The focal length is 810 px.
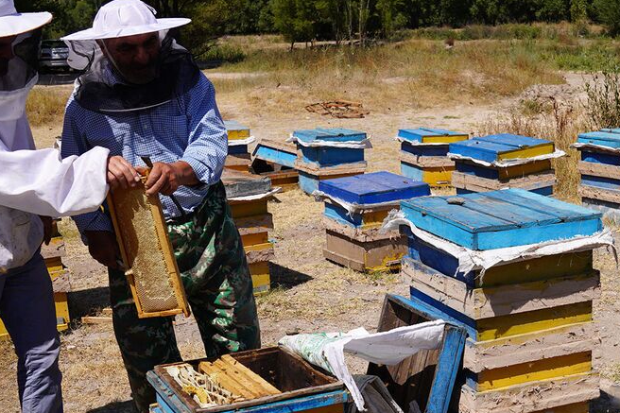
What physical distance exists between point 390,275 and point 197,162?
3.50m

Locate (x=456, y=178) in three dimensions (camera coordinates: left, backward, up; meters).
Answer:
(-1.45, -7.83, 0.28)

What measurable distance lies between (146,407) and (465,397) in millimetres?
1403

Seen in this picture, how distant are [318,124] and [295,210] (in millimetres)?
6348

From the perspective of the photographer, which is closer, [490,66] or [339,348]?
[339,348]

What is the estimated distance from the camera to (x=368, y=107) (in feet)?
55.6

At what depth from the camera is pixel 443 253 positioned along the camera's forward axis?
332 centimetres

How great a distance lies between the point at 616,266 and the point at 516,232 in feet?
10.2

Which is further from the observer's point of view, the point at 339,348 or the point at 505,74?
the point at 505,74

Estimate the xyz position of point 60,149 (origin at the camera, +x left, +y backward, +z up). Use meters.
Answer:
(0.99, -3.33, 0.23)

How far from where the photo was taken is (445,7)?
55.0 meters

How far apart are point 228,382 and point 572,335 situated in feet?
4.65

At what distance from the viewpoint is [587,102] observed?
14851 mm

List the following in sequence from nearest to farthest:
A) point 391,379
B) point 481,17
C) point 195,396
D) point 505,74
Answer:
1. point 195,396
2. point 391,379
3. point 505,74
4. point 481,17

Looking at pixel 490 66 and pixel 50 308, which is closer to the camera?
pixel 50 308

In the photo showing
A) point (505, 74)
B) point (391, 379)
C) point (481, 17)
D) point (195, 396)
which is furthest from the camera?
point (481, 17)

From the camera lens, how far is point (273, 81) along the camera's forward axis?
19.8 metres

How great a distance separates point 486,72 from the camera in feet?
63.2

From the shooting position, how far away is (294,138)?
9.01 m

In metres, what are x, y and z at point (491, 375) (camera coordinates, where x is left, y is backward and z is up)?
(-0.73, -3.19, -0.68)

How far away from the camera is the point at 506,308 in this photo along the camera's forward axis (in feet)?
10.3

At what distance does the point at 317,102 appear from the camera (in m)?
17.0

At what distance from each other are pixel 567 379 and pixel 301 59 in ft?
66.2
